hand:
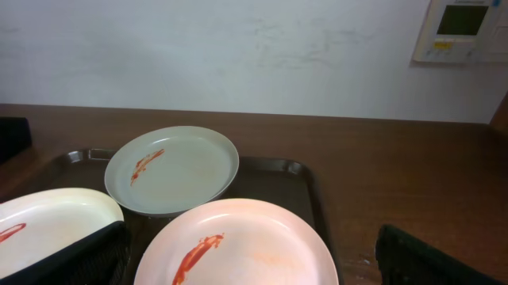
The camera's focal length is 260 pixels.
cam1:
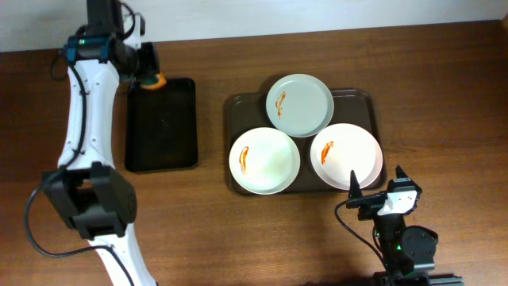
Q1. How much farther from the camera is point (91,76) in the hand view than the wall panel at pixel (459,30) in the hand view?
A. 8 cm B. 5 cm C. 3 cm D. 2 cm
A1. A. 8 cm

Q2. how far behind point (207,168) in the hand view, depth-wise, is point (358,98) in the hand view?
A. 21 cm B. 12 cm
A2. A. 21 cm

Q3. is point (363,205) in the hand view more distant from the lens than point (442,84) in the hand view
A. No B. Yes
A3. A. No

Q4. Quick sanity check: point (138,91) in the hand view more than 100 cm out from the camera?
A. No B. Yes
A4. A. No

